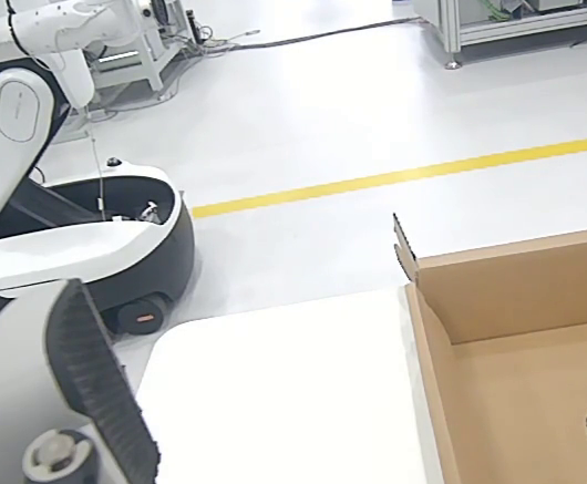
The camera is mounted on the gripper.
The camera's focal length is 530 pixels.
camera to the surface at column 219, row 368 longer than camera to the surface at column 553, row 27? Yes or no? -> No
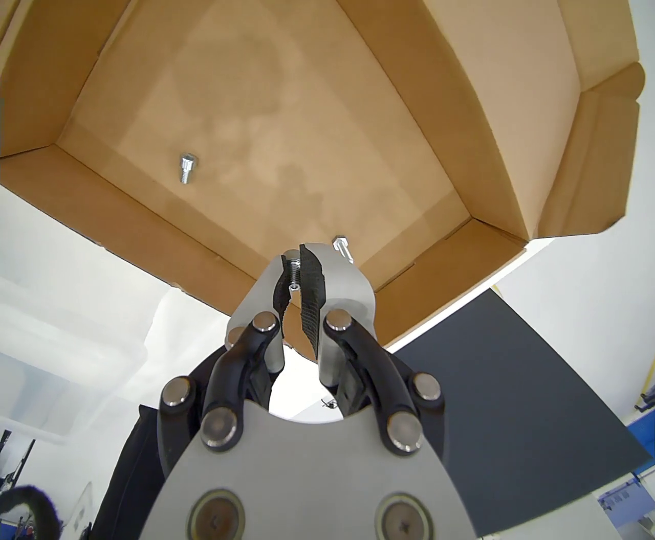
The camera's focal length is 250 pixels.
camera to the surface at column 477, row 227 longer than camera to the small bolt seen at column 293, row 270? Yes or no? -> Yes
